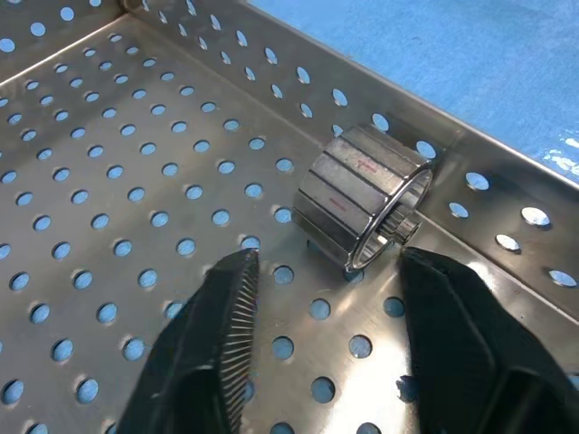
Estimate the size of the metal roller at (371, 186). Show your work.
Actual size ≈ 3.4 cm
Opposite edges: (322, 250), (404, 146)
Size in pixels = √((404 - 322)² + (250 - 146)²) = 132 px
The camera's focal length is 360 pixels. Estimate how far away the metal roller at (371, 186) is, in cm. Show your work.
Distance = focal length · actual size / size in pixels = 360 · 3.4 / 132 = 9.3 cm
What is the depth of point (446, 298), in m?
0.078
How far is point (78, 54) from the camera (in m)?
0.162
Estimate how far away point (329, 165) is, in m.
0.090
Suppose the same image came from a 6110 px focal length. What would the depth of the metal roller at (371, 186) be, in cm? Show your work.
Distance = focal length · actual size / size in pixels = 6110 · 3.4 / 132 = 157.4 cm
